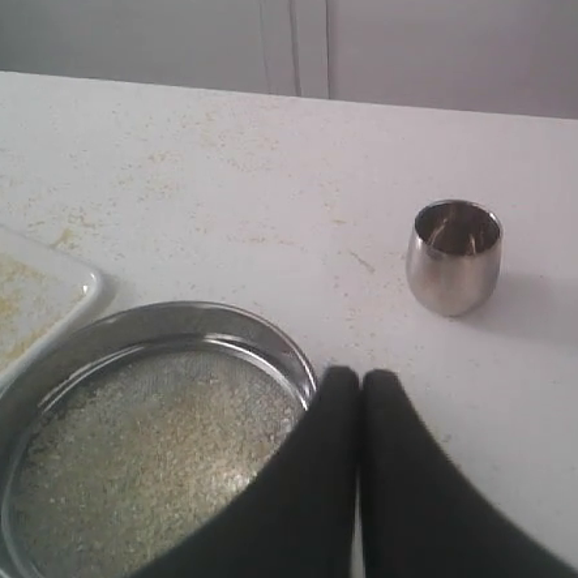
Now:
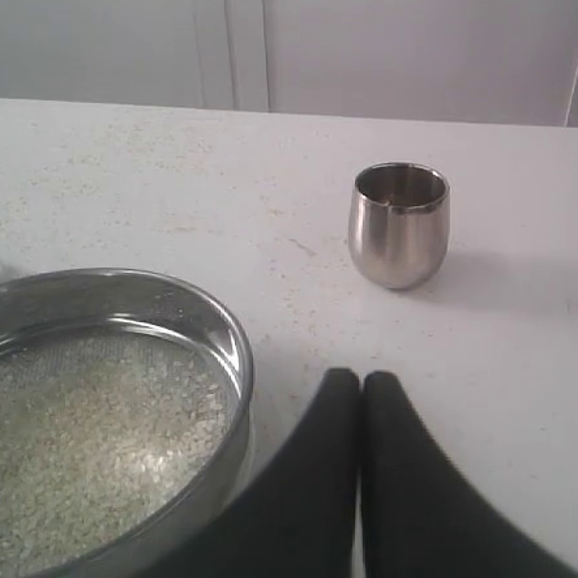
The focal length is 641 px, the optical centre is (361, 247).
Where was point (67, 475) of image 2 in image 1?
[174, 490]
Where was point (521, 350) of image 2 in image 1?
[558, 385]
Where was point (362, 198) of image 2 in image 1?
[419, 241]
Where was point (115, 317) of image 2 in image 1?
[203, 338]
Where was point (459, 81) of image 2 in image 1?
[521, 45]
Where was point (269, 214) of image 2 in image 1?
[333, 224]
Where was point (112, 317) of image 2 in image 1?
[201, 338]
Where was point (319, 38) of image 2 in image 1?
out of view
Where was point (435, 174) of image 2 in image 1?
[491, 216]
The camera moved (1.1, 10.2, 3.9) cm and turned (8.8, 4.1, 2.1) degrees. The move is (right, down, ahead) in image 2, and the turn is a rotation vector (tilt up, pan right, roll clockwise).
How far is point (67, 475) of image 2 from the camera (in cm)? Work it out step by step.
Match in image 1: (174, 490)
Lens distortion: small
With the camera's turn undone = (174, 490) rotated by (-8.8, -4.1, -2.1) degrees = (118, 627)
Disparity in y = 627 - 475 = 152 px
Pixels from centre = 627 - 247 = 380 px
Depth = (focal length * move down - pixels from centre * move ahead) / disparity = (641 * 10.2 - 380 * 3.9) / 152 = (6538.2 - 1482) / 152 = 5056.2 / 152 = 33.3 cm
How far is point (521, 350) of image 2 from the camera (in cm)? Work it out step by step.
Match in image 1: (558, 385)
Lens distortion: small
With the camera's turn undone = (558, 385) rotated by (-8.8, -4.1, -2.1) degrees = (523, 482)
Disparity in y = 482 - 350 = 132 px
Pixels from centre = 482 - 247 = 235 px
Depth = (focal length * move down - pixels from centre * move ahead) / disparity = (641 * 10.2 - 235 * 3.9) / 132 = (6538.2 - 916.5) / 132 = 5621.7 / 132 = 42.6 cm
